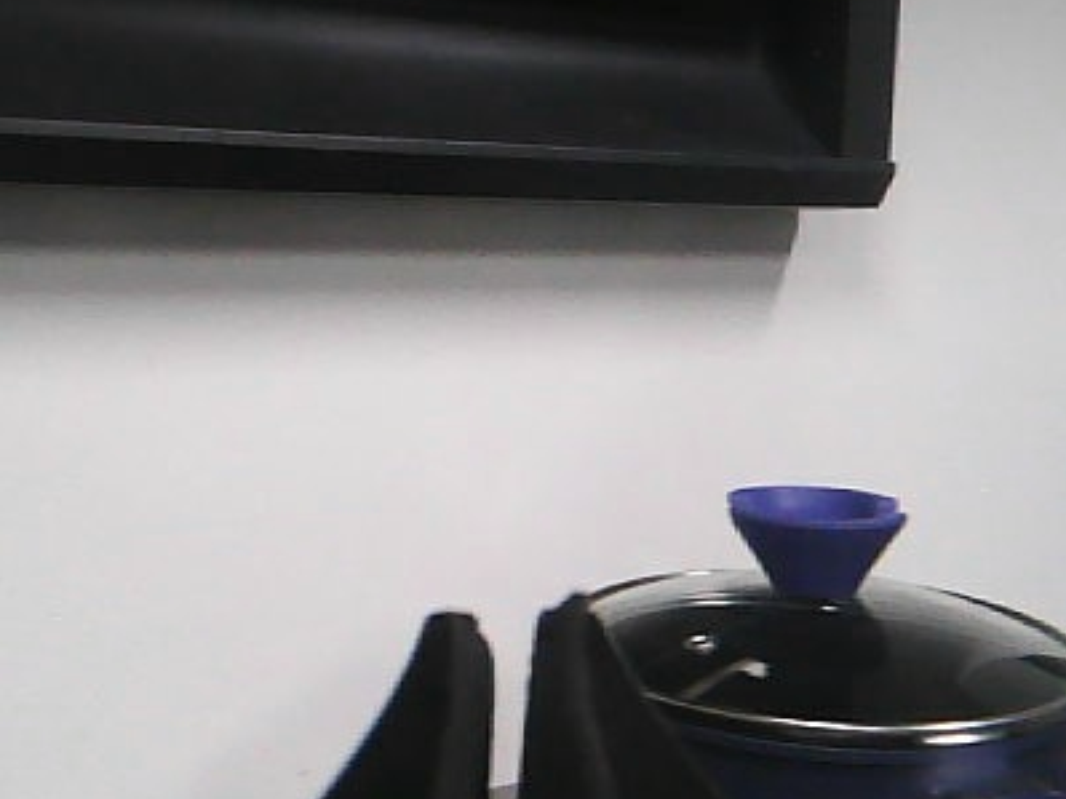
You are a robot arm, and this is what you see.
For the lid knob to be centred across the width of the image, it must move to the left.
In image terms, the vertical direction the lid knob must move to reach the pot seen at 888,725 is down.
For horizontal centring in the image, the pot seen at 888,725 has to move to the left.
